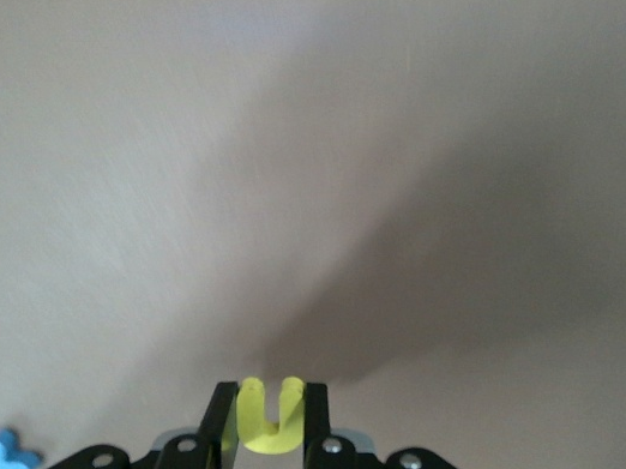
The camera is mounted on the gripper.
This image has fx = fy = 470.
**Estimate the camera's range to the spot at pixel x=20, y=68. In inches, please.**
~6.5 inches

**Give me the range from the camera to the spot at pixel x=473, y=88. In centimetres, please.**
~17.0 centimetres

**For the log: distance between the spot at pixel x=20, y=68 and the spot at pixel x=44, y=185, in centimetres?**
~4.2 centimetres

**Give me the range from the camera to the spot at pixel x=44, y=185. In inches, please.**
~6.8 inches

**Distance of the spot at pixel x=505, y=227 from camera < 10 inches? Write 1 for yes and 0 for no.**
1

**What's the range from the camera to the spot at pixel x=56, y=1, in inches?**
~6.4 inches

